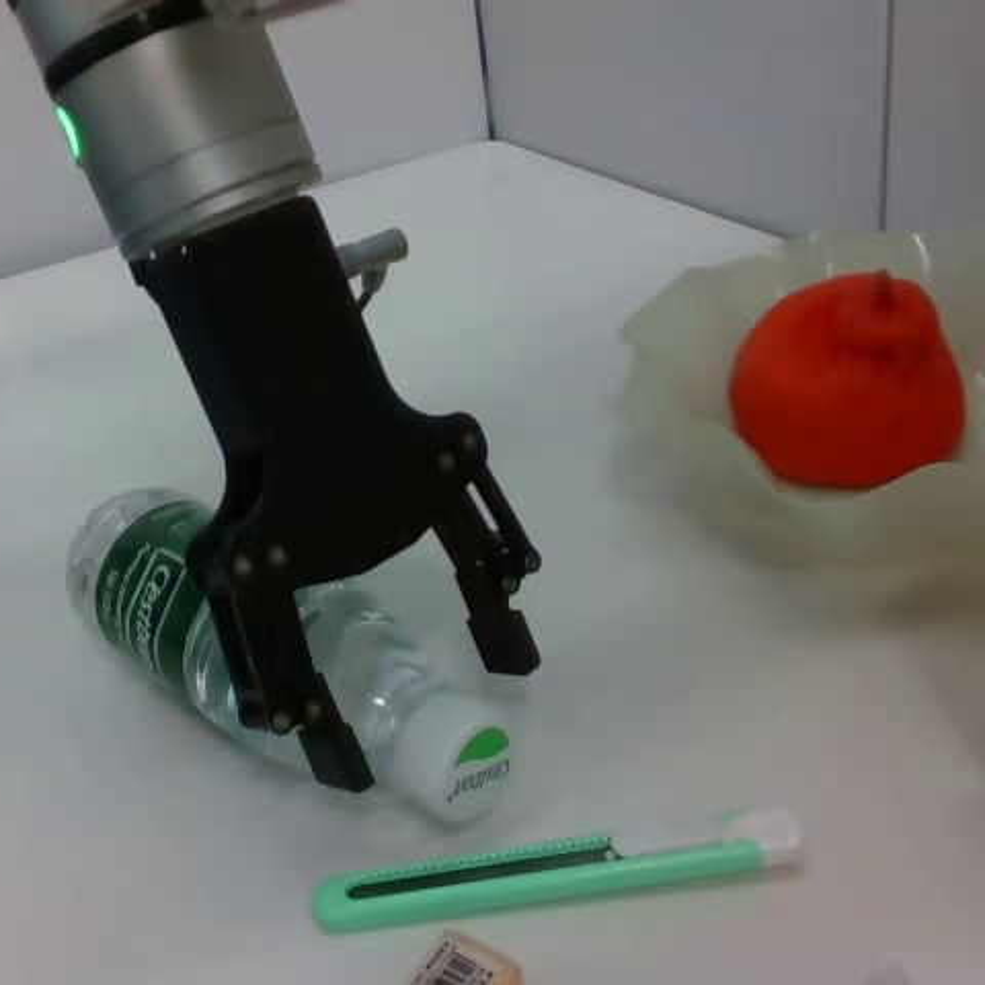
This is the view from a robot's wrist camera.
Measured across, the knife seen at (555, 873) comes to 16 mm.
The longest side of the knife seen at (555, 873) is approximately 128 mm.
